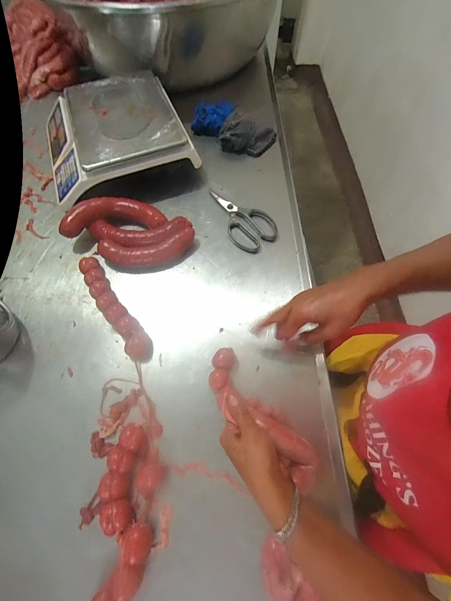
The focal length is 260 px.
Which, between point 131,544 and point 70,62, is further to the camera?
point 70,62

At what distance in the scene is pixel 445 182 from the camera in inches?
43.55

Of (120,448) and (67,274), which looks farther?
(67,274)

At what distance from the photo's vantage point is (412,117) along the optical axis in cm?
96.1

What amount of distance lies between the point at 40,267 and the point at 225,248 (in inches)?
15.34

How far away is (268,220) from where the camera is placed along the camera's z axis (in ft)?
1.898

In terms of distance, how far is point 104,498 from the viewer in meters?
0.346

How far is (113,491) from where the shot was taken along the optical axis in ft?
1.147

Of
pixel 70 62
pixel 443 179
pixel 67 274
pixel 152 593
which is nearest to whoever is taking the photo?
pixel 152 593

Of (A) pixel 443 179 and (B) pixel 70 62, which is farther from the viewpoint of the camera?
(A) pixel 443 179

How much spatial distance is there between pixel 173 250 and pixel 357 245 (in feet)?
4.715

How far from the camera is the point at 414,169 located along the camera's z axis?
1.134 metres

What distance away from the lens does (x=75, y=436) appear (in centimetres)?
41.1

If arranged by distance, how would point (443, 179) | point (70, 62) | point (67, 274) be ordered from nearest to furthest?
point (67, 274)
point (70, 62)
point (443, 179)

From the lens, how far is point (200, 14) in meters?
0.672

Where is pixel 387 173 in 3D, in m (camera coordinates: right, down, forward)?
(0.787, -0.613, 1.257)

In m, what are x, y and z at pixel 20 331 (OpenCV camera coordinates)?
(-0.372, 0.056, 0.471)

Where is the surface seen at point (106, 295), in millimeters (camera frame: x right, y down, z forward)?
(-218, -9, 477)

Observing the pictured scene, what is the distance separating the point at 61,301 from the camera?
1.657 ft

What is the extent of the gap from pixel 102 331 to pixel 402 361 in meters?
0.465

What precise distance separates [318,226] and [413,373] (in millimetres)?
1596

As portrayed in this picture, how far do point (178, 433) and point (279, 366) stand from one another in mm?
196

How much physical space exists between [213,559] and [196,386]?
22.1 centimetres
